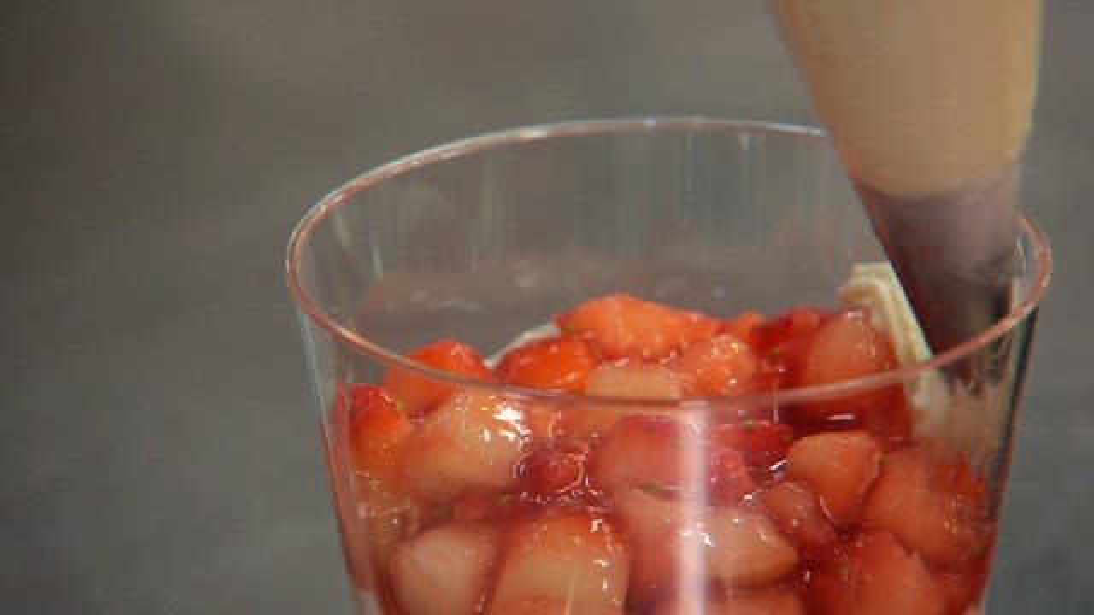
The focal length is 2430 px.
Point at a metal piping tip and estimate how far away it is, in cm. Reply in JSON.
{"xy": [951, 253], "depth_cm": 24.7}
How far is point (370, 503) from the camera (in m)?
0.257
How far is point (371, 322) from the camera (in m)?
0.293
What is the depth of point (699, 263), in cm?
31.8
